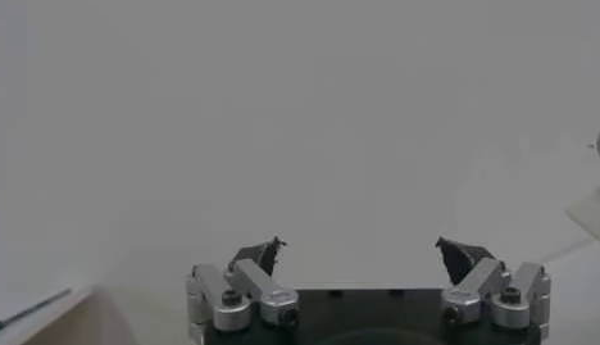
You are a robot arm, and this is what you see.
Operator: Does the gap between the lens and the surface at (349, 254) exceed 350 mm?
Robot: Yes.
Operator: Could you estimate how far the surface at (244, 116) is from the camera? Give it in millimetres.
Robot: 604 mm.
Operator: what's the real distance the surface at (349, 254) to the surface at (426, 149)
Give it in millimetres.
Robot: 194 mm.
